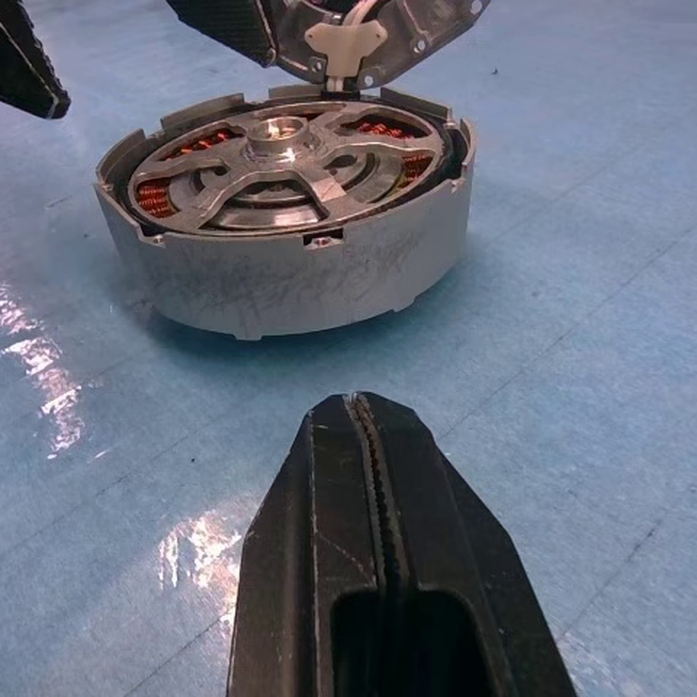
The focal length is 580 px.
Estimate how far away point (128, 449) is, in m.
0.139
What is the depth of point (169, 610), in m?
0.109
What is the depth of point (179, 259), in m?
0.135
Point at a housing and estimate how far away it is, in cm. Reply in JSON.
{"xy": [294, 267], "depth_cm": 13.1}
